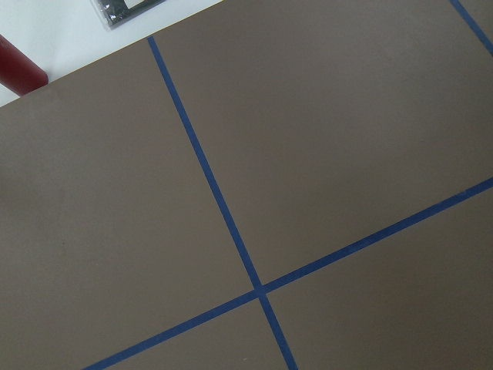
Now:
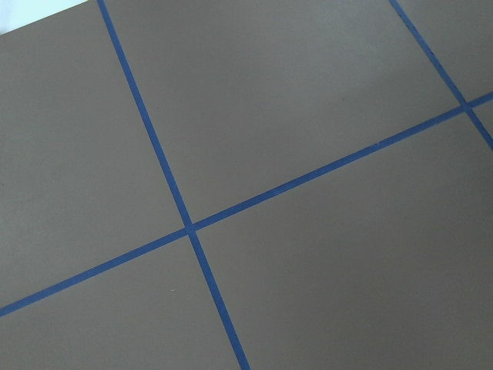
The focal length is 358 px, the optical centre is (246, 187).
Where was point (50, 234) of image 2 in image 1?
[115, 296]
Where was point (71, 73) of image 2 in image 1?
[125, 121]
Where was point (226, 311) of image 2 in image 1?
out of view
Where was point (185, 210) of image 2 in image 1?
[253, 270]
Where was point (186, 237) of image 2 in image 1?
[256, 300]
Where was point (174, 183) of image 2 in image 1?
[240, 240]
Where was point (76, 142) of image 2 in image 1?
[135, 196]
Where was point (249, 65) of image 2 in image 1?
[313, 106]
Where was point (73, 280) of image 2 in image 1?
[141, 347]
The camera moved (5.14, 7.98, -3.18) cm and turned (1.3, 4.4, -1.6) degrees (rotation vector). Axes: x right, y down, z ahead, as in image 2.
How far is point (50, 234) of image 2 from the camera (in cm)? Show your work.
Match in image 1: (115, 296)
Lens distortion: small
Without the rotation = (115, 296) rotated by (-1.3, -4.4, 1.6) degrees = (78, 304)
Shift in y = 304 - 234 = 70 px
Pixels from centre = 304 - 187 = 117 px
Depth = (focal length * move down - pixels from centre * move ahead) / shift = (358 * 7.98 - 117 * (-3.18)) / 70 = (2856.84 - (-372.06)) / 70 = 3228.9 / 70 = 46.1 cm
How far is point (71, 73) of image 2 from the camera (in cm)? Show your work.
Match in image 1: (125, 121)
Lens distortion: small
Without the rotation = (125, 121) rotated by (-1.3, -4.4, 1.6) degrees = (96, 124)
Shift in y = 124 - 73 = 51 px
Pixels from centre = 124 - 187 = -63 px
Depth = (focal length * move down - pixels from centre * move ahead) / shift = (358 * 7.98 - (-63) * (-3.18)) / 51 = (2856.84 - 200.34) / 51 = 2656.5 / 51 = 52.1 cm
